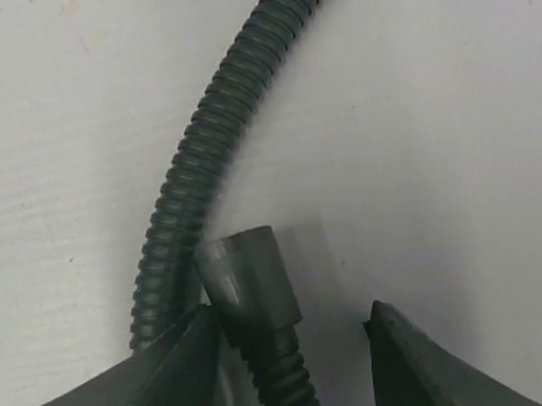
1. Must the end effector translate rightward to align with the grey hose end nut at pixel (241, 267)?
No.
